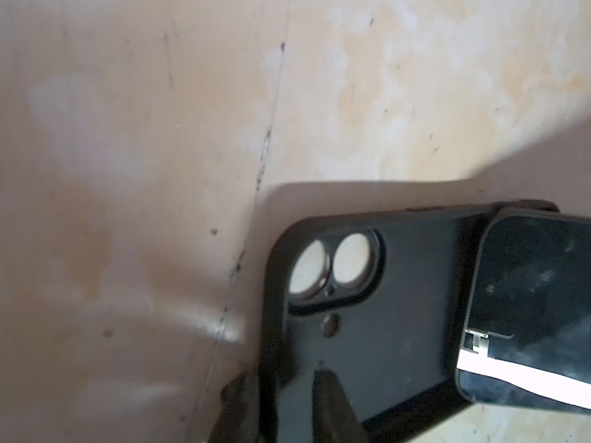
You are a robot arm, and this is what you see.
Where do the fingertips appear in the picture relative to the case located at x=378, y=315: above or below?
The fingertips appear below the case located at x=378, y=315 in the picture.
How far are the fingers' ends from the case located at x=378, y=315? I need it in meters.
The Euclidean distance from the gripper fingertips to the case located at x=378, y=315 is 0.039m.
